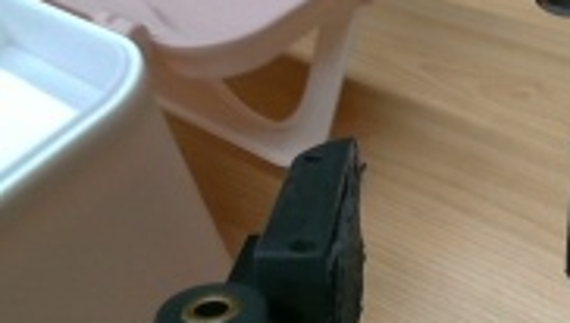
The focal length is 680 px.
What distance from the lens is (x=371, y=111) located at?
0.366m

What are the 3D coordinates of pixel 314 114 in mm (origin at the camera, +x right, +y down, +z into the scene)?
(14, -20, 296)

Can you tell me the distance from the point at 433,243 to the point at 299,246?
233 mm

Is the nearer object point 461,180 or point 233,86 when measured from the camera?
point 461,180

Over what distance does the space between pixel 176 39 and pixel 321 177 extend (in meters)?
0.159

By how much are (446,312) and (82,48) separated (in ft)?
0.548

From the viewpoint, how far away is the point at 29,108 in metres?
0.257

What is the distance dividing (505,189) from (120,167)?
6.95 inches

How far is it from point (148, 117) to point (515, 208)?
6.65 inches

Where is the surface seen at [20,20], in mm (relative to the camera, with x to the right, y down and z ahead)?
(-94, -52, 267)

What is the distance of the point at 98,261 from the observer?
0.220m

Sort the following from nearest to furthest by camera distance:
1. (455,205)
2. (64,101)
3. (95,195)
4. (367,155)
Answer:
(95,195), (64,101), (455,205), (367,155)

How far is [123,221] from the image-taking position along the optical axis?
0.725ft

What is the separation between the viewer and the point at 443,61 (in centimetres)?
38.0

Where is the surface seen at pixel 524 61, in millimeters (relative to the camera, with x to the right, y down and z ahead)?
(134, -56, 363)

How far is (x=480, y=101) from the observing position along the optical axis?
0.350 metres

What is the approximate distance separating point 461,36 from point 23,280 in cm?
28.0

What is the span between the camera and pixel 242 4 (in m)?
0.299

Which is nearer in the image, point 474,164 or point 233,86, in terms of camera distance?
point 474,164

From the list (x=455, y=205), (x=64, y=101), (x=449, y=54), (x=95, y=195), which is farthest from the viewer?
(x=449, y=54)

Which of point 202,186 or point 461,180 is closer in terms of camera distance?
point 461,180

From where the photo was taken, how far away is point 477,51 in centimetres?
37.9

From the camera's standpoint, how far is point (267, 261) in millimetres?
73
